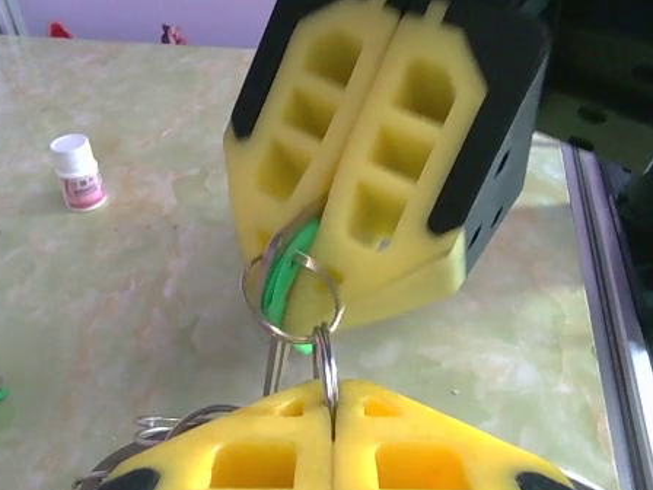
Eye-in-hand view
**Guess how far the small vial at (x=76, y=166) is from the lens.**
Looks like 15.6in.

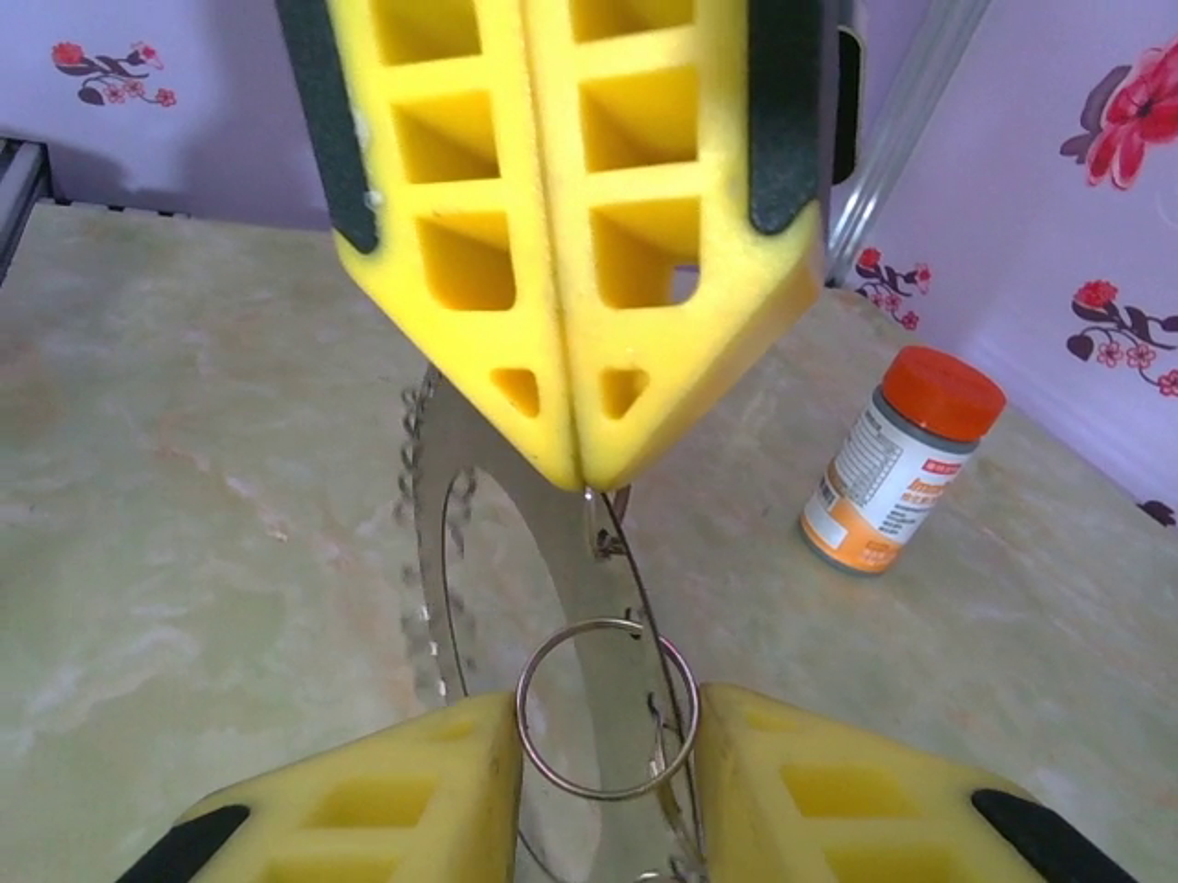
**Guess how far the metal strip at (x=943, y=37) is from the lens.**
Looks like 26.9in.

